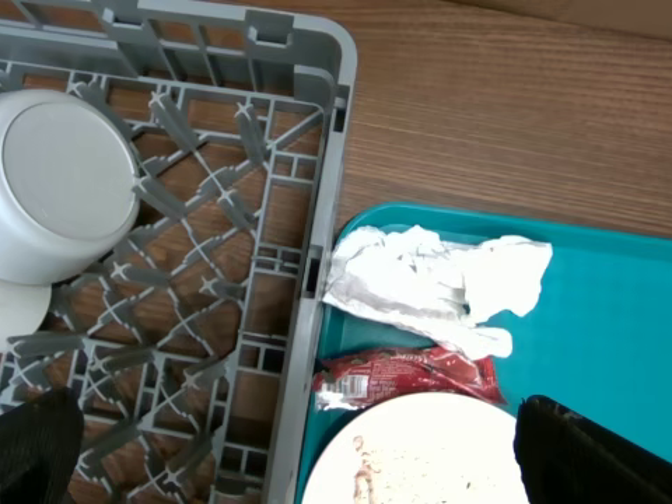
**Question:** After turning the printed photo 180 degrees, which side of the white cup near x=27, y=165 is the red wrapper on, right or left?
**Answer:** Left

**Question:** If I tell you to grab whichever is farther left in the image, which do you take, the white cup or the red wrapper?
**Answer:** The white cup

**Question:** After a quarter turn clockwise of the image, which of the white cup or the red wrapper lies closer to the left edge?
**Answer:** The red wrapper

